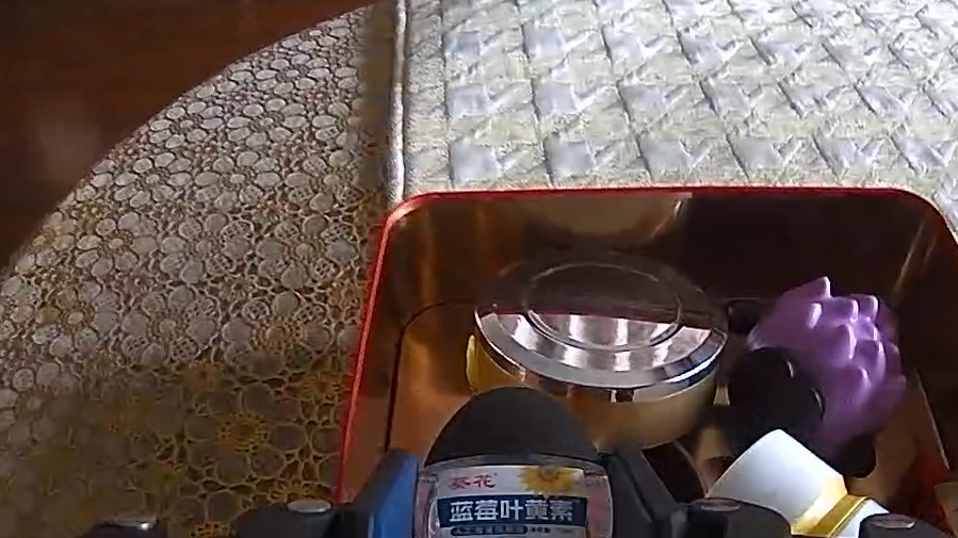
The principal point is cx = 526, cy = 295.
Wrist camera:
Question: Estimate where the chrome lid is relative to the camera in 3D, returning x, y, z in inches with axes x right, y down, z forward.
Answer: (1.2, 0.5, 9.1)

